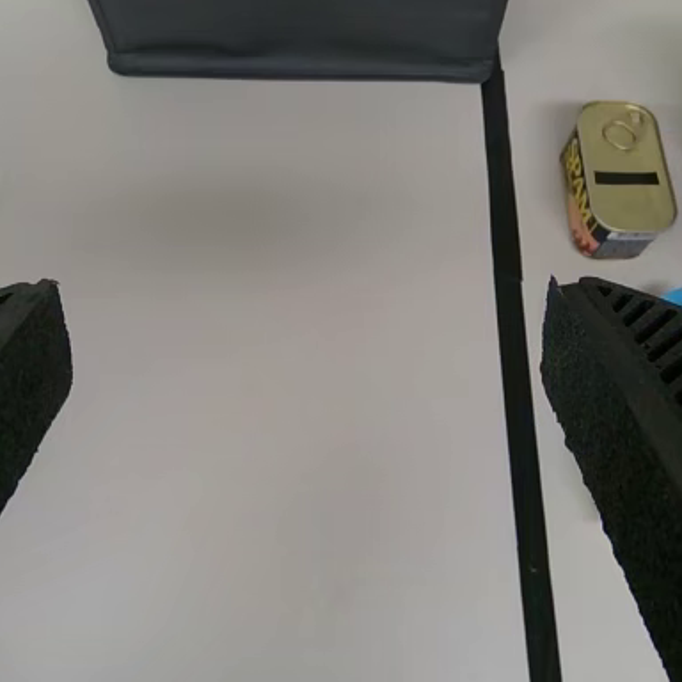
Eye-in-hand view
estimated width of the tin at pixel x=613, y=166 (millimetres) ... 64
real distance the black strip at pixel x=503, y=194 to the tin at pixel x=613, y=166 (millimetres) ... 79
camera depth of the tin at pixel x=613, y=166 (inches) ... 18
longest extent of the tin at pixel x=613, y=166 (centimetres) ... 11
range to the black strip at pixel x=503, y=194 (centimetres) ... 50
